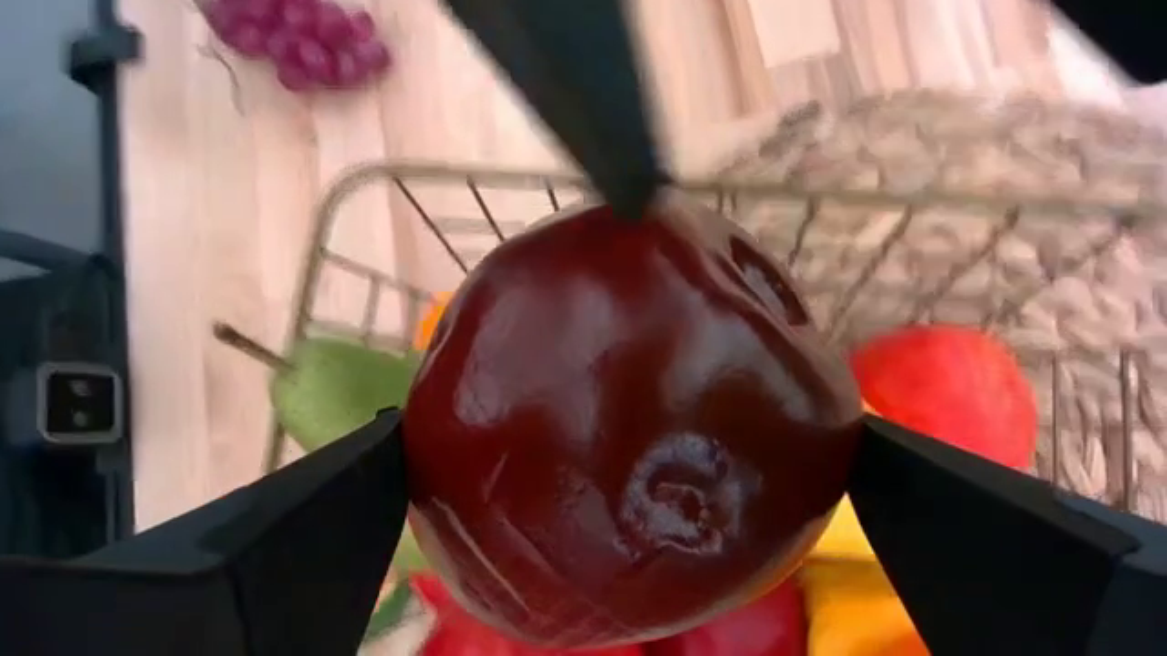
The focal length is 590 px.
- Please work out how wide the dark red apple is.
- 7.1 cm
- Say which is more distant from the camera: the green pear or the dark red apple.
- the green pear
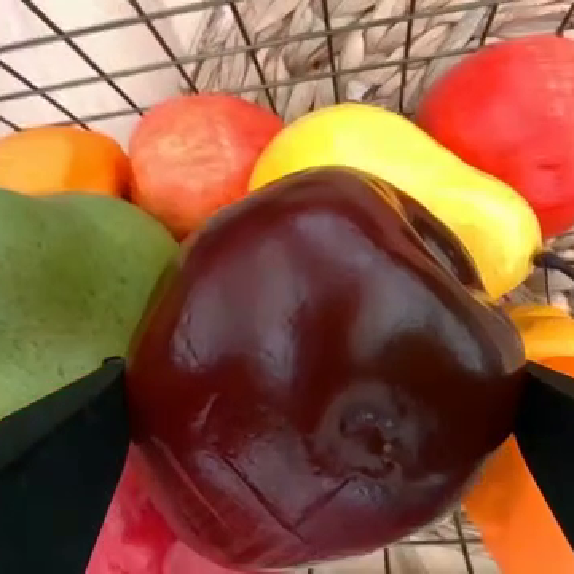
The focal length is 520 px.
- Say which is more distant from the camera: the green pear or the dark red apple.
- the green pear
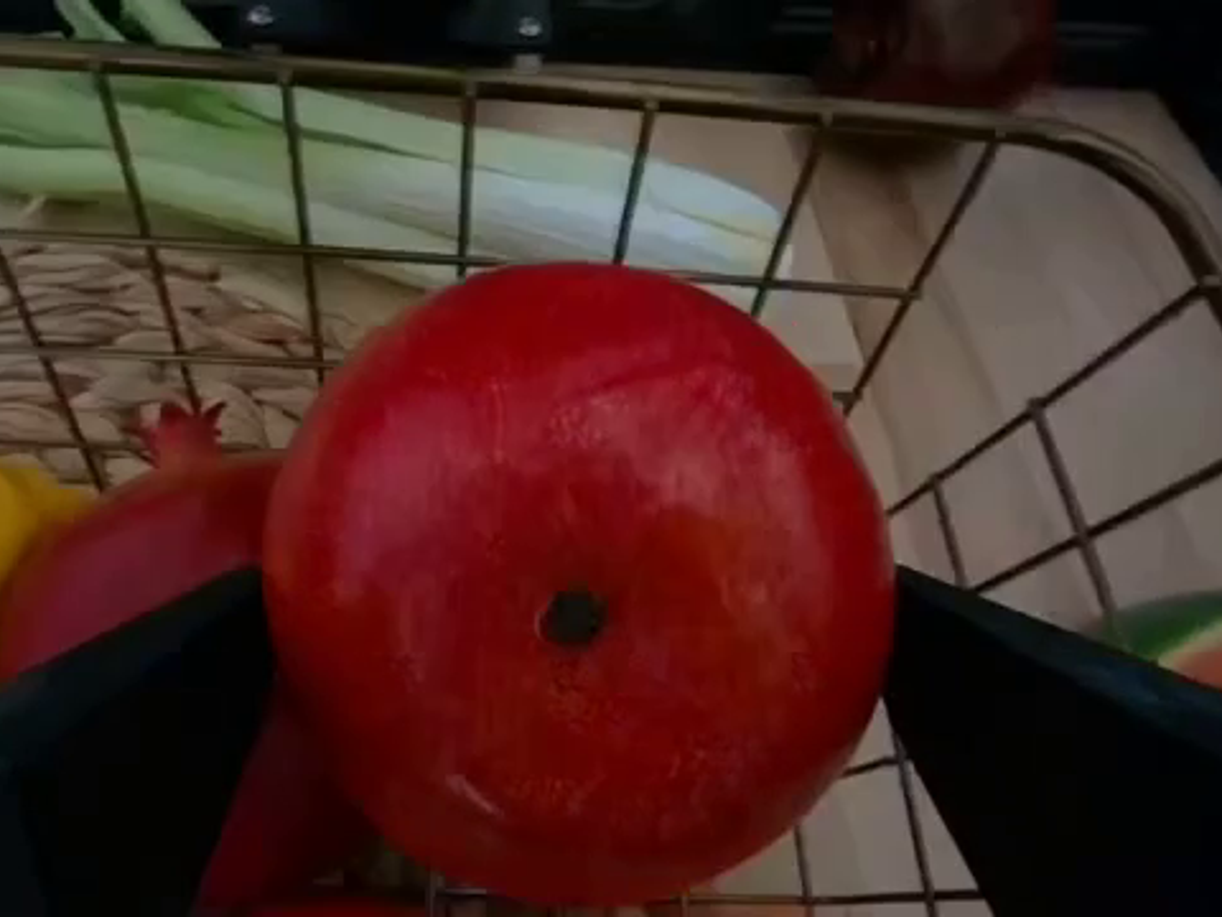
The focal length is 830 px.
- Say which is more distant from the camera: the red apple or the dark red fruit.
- the dark red fruit
